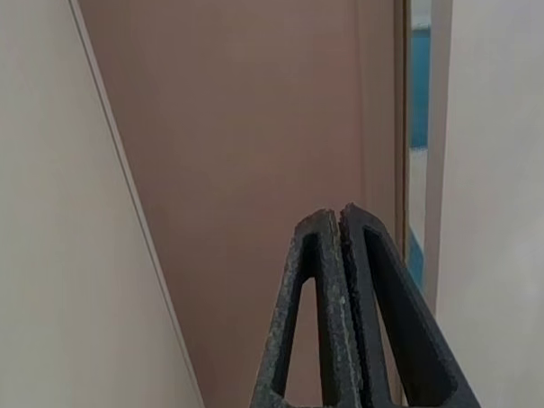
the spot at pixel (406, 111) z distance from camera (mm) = 644
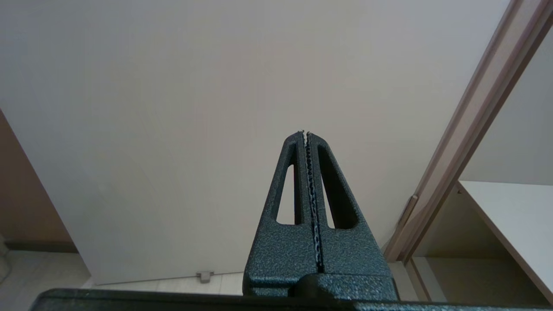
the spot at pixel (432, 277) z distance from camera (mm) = 917
